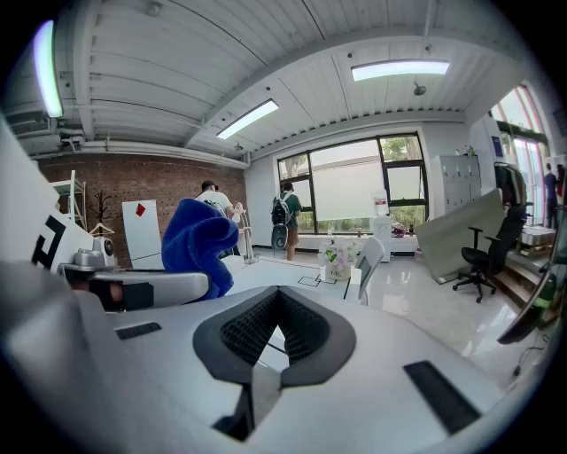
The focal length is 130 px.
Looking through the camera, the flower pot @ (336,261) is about 0.5 meters away.
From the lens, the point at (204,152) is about 2.5 meters away.
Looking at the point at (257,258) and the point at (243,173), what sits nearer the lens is the point at (257,258).
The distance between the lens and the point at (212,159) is 2.8 meters.
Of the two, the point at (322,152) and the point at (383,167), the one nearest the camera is the point at (383,167).
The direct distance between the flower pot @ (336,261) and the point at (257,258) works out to 0.6 meters.
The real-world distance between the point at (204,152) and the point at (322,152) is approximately 2.8 meters.
